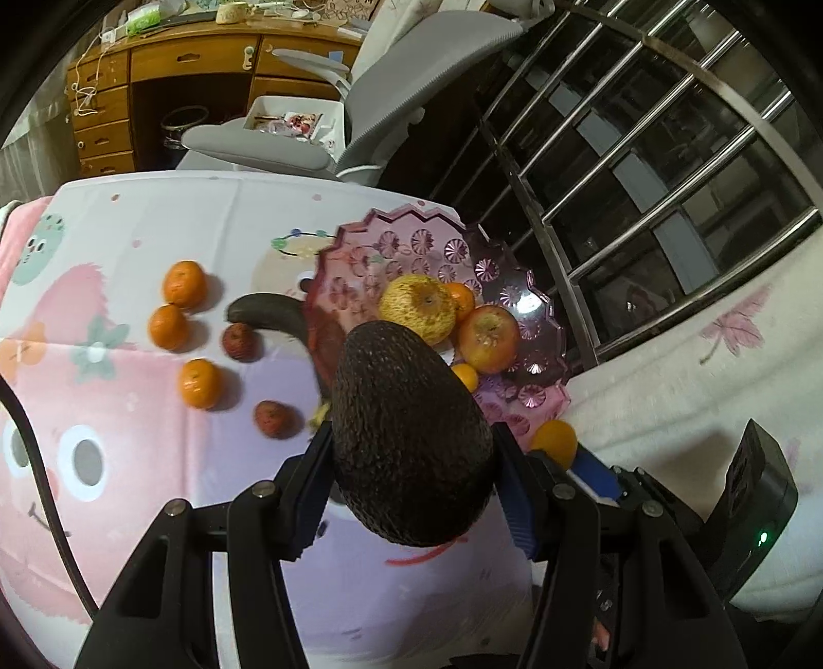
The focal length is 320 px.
Operator: Does a 2 centimetres opening suffice to grasp the dark avocado near (x=412, y=435) across its width?
Options: Yes | No
Robot: No
